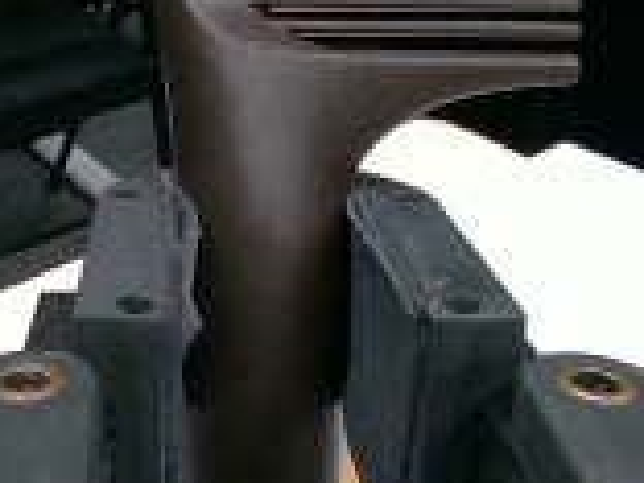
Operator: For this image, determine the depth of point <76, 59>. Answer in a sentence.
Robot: The camera is 113.5 centimetres from point <76, 59>.
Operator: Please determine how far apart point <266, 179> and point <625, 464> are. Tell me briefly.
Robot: Just about 4.7 centimetres.
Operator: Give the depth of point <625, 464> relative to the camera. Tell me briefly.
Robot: About 6.7 centimetres.
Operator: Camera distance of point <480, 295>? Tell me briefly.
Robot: Around 8.5 centimetres.
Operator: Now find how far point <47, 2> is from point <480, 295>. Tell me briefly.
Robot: ~132.5 centimetres
